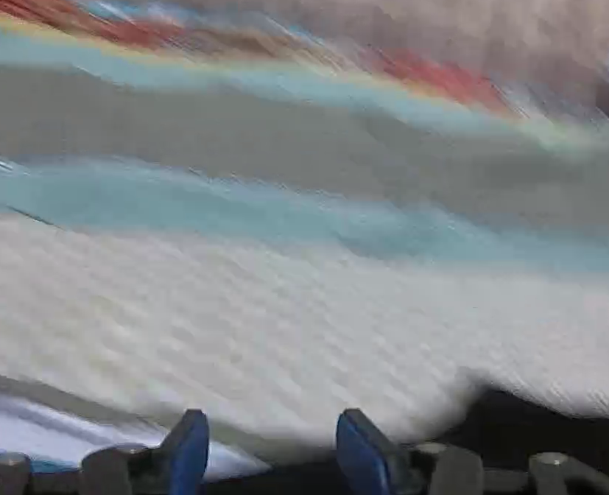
Relative to the camera, the spot at pixel [65, 205] sits at a depth of 53.5 cm.
Relative to the camera, the spot at pixel [102, 426] sits at a depth of 27.8 cm.
Relative to the camera, the spot at pixel [300, 431] sits at a depth of 31.8 cm.
Relative to the camera, the spot at pixel [374, 79] sits at a depth of 84.4 cm.
